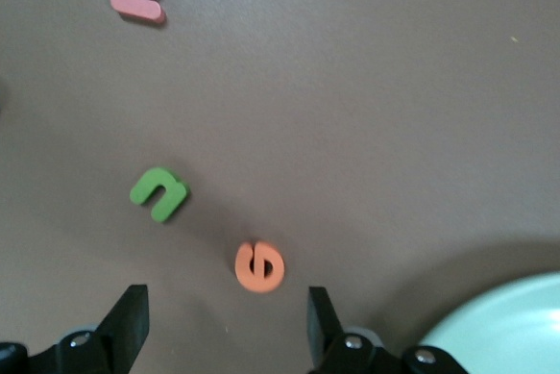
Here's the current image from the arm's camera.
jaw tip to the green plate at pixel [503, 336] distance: 0.15 metres
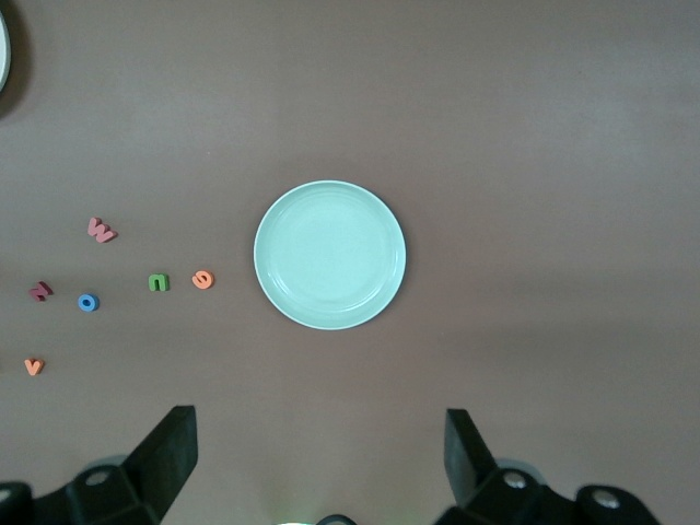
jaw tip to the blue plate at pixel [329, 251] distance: 0.42 metres
